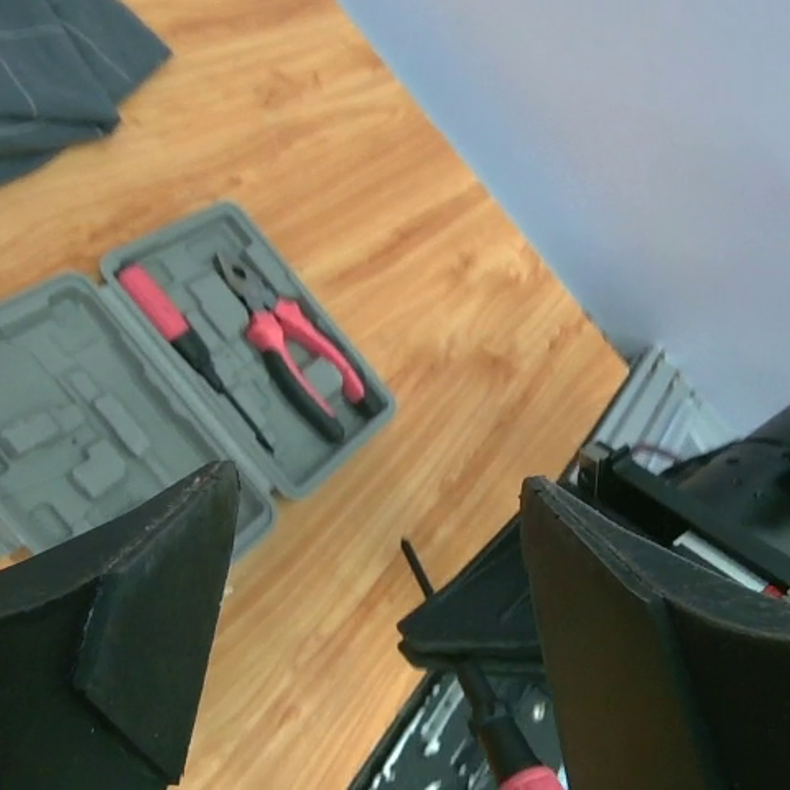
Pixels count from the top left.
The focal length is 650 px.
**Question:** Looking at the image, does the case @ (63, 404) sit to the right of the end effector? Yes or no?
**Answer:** no

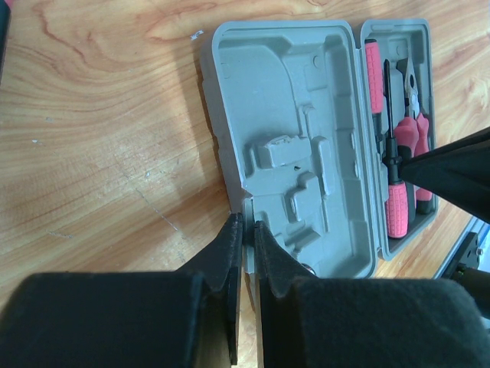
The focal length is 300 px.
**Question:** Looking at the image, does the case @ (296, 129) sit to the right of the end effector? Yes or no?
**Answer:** yes

